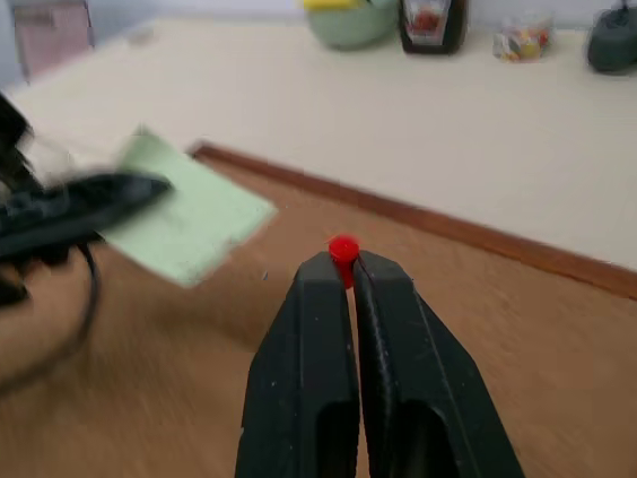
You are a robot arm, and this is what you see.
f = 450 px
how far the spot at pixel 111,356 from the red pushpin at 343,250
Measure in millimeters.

216 millimeters

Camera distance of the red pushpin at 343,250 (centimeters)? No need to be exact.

10 centimeters

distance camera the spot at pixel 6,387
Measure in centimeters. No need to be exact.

26 centimeters

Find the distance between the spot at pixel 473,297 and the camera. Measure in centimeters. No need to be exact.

25 centimeters

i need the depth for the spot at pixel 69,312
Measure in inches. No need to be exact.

12 inches

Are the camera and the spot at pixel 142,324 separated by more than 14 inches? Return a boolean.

false

